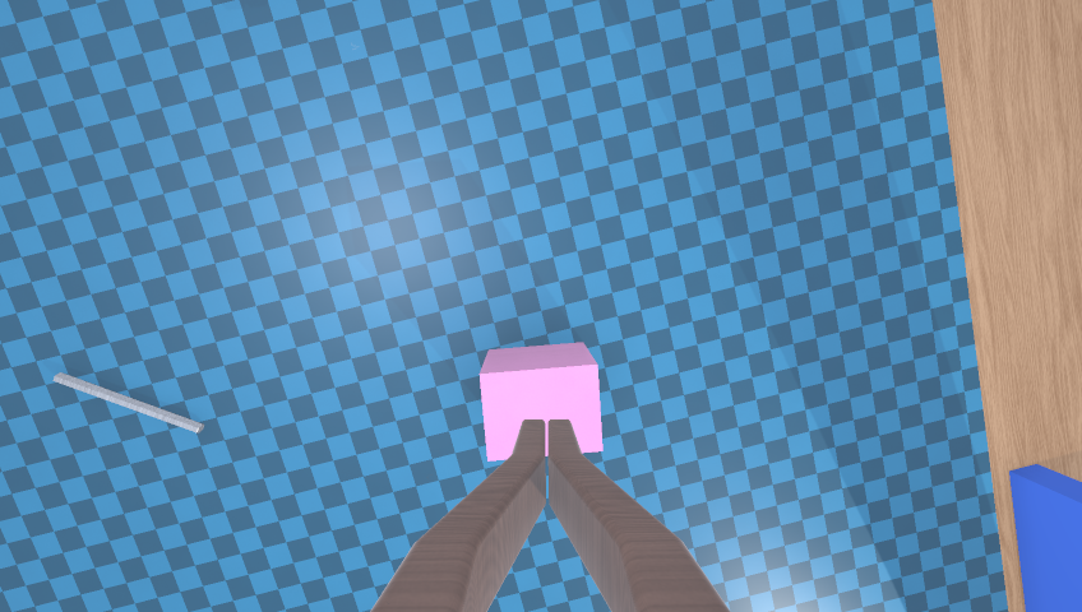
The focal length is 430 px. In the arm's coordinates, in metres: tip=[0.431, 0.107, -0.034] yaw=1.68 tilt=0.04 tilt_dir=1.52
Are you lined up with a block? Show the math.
Block: pixel (540, 394)
Going straight down, the gripper lands at: (542, 403)
Error right in the image: about -0.001 m
Error up in the image: about 0.004 m
Image right, in the arm's axes = (cos(yaw), sin(yaw)) = (cos(1.68), sin(1.68)) = (-0.109, 0.994)
Image up, in the arm's axes = (-sin(yaw), cos(yaw)) = (-0.994, -0.109)
Move = error right * image right + error up * image up = -0.001 * (-0.109, 0.994) + 0.004 * (-0.994, -0.109) = (-0.004, -0.001) m
Target = tip + move = (0.431, 0.107) + (-0.004, -0.001) = (0.427, 0.106) m
Length of the move = sqrt((-0.004)^2 + (-0.001)^2) = 0.004 m
Lined up (within 0.02 m)? 0.004 < 0.02, so yes
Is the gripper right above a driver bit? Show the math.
Driver bit: pixel (128, 402)
Going straight down, the gripper lands at: (542, 403)
Error right in the image: about -0.224 m
Error up in the image: about -0.009 m
Image right, in the arm's axes = (cos(yaw), sin(yaw)) = (cos(1.68), sin(1.68)) = (-0.109, 0.994)
Image up, in the arm's axes = (-sin(yaw), cos(yaw)) = (-0.994, -0.109)
Move = error right * image right + error up * image up = -0.224 * (-0.109, 0.994) + (-0.009) * (-0.994, -0.109) = (0.033, -0.222) m
Target = tip + move = (0.431, 0.107) + (0.033, -0.222) = (0.464, -0.115) m
Length of the move = sqrt(0.033^2 + (-0.222)^2) = 0.224 m
Lined up (within 0.02 m)? 0.224 >= 0.02, so no
